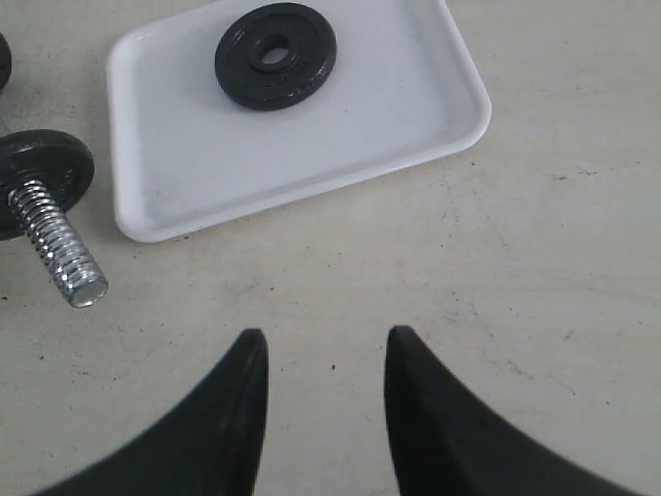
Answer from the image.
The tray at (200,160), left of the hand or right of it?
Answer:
Left
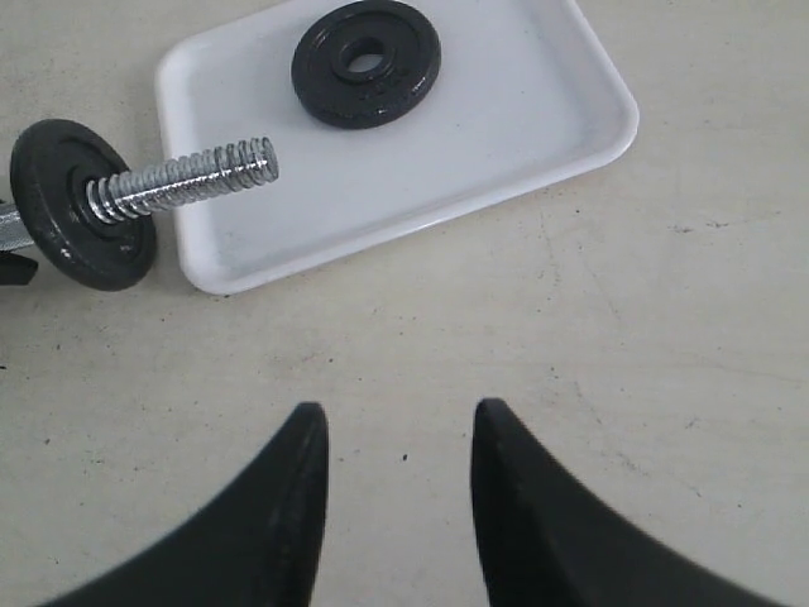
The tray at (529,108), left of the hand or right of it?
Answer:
Right
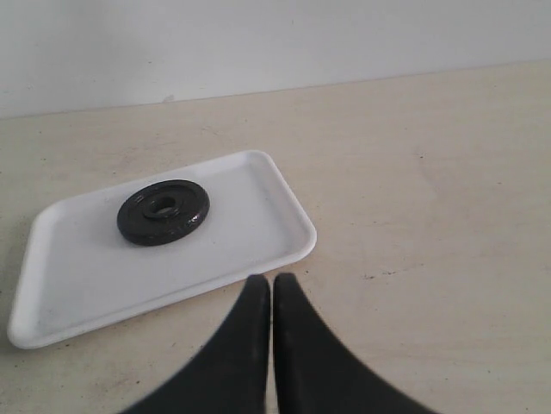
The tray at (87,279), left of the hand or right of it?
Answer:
Left
